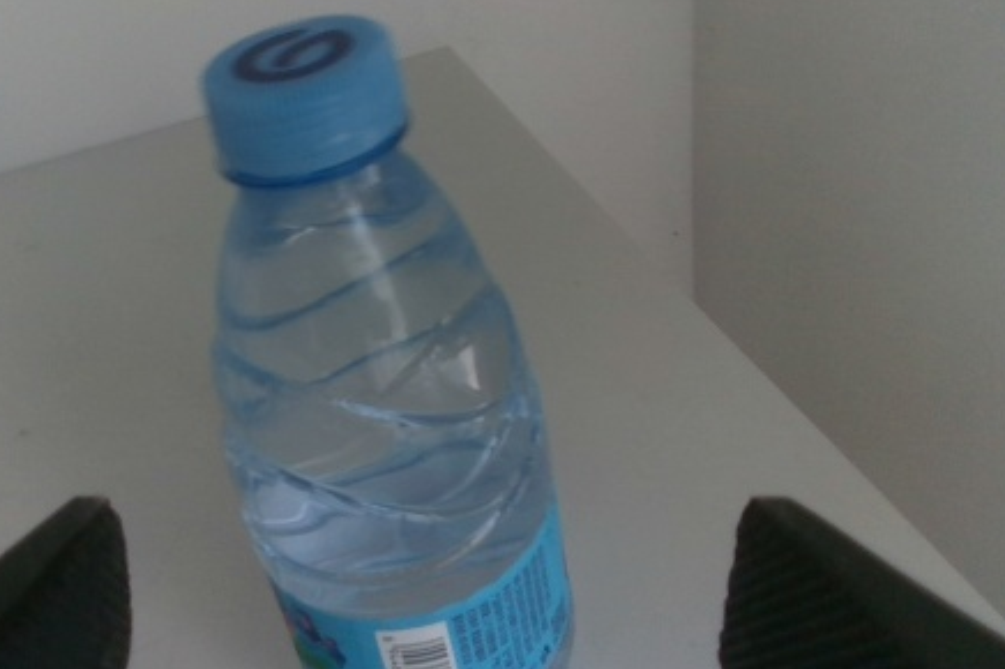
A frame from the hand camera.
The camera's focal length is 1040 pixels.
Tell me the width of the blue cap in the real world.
The breadth of the blue cap is about 0.030 m.

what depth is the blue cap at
The z-distance from the camera to the blue cap is 0.153 m.

